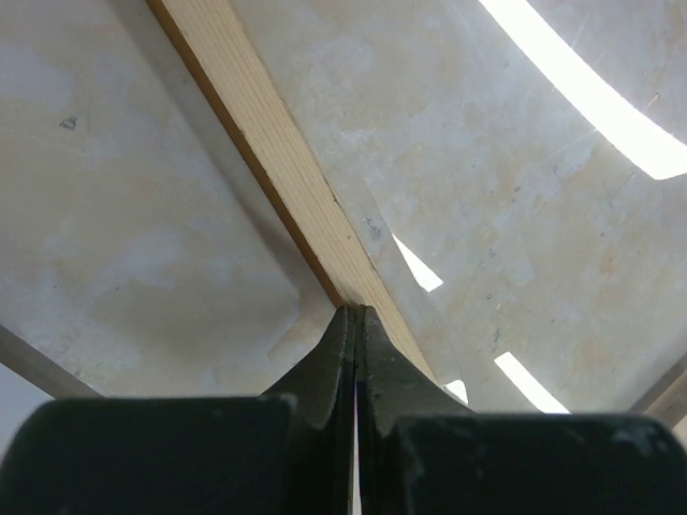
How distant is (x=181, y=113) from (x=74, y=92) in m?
0.027

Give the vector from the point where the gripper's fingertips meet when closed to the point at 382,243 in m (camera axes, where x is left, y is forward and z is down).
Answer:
(-0.010, 0.022, -0.025)

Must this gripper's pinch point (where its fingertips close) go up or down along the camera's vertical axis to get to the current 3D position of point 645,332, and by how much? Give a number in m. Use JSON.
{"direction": "down", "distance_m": 0.021}

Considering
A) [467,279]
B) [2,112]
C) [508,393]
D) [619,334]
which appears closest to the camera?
[2,112]

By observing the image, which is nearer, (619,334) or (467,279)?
(467,279)

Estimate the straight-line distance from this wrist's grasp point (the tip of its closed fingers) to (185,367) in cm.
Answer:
5.8

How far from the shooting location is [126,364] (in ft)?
0.474

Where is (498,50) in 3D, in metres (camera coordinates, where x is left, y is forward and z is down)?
(-0.059, 0.173, -0.078)

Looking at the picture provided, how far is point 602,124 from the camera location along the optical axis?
0.202 meters

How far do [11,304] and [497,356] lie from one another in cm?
18.1

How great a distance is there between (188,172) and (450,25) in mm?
105

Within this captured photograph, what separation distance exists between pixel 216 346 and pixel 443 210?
9.7cm

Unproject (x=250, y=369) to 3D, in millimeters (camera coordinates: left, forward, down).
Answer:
(32, 161, 39)

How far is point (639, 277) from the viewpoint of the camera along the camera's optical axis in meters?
0.234

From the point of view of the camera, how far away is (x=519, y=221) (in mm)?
195

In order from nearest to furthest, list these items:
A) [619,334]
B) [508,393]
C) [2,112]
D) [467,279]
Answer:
1. [2,112]
2. [467,279]
3. [508,393]
4. [619,334]

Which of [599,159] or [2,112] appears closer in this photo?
[2,112]

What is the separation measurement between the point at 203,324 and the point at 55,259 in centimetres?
4.6

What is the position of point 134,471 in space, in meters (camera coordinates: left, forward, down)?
(0.014, 0.031, 0.014)

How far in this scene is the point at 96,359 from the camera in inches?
5.54

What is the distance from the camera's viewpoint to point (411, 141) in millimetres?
167

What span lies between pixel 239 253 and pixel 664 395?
26.3cm

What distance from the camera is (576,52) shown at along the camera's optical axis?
188mm

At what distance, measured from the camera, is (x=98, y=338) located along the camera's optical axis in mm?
140

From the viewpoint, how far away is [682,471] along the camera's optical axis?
0.030m

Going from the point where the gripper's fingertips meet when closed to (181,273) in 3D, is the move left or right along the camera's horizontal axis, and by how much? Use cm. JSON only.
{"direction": "left", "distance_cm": 5.4}

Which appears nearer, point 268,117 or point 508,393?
point 268,117
